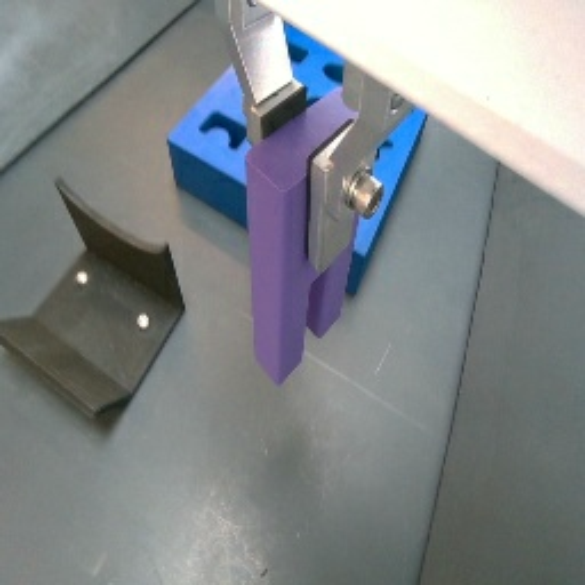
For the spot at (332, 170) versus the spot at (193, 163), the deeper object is the spot at (193, 163).
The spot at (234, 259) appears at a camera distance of 37 centimetres.
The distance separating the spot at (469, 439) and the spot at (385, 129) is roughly 25 centimetres.
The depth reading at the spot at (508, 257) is 35 centimetres.
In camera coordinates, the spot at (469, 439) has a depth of 28 centimetres.
